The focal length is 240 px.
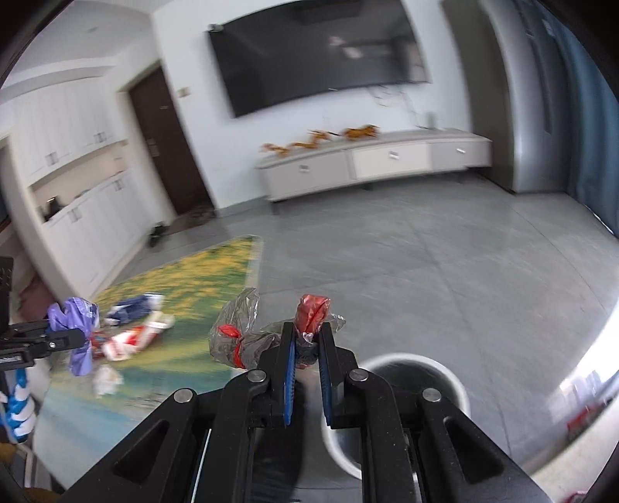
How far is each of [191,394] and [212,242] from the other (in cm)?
181.9

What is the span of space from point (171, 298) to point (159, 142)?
111.16 inches

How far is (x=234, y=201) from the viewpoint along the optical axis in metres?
2.03

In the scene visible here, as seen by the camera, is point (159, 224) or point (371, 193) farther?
point (159, 224)

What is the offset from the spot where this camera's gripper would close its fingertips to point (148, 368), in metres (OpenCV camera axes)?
(-0.229, 0.106, 0.139)

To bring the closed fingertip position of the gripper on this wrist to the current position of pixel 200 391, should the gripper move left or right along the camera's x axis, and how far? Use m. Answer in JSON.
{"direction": "left", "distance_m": 0.120}

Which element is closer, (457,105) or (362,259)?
(362,259)

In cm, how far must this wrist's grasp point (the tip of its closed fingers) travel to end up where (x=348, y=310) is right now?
77.0

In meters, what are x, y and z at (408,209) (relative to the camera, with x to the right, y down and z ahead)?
(0.651, -0.381, 1.378)

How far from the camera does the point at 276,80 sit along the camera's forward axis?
1324 millimetres

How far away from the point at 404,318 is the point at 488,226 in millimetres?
835

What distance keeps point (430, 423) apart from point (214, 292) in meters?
0.37

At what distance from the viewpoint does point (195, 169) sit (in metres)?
2.39

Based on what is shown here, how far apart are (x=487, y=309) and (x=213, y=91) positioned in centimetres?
224.0

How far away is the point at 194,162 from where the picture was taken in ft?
7.69

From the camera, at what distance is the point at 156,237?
2237 mm

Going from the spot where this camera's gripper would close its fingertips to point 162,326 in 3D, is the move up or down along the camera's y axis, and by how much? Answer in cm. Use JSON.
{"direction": "down", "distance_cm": 5.2}

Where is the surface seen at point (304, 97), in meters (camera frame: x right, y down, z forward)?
(-0.008, -1.286, 1.443)

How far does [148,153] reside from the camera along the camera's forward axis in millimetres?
2245

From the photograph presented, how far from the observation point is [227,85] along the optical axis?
132.4cm

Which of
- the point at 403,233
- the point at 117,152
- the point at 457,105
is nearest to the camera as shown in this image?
the point at 403,233

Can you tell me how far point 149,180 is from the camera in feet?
7.62

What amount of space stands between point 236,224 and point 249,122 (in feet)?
2.78

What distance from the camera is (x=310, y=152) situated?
4.899 ft

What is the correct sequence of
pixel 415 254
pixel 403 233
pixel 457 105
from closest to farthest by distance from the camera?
pixel 415 254 < pixel 403 233 < pixel 457 105

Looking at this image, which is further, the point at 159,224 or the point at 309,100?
the point at 159,224

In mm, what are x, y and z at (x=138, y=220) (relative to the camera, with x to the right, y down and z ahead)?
(-1961, -579, 2252)
